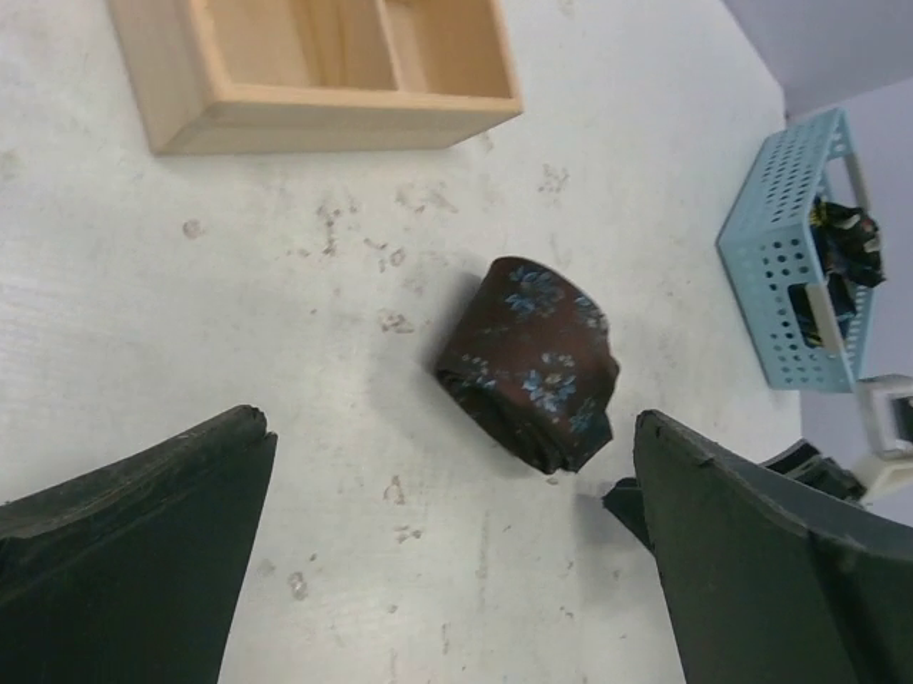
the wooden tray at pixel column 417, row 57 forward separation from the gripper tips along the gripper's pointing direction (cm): 24
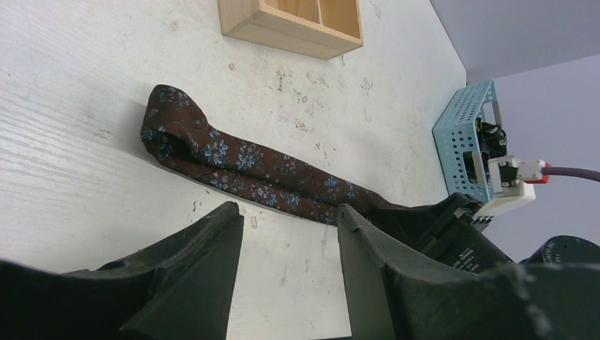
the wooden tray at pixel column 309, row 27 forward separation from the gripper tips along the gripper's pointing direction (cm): 20
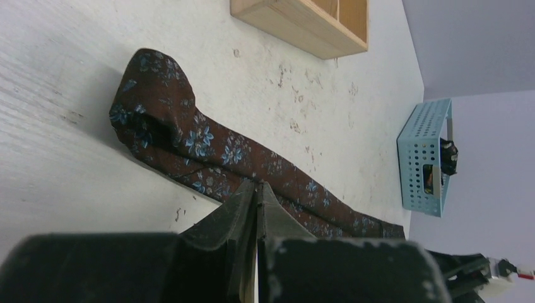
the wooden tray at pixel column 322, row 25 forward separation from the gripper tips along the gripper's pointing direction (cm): 15
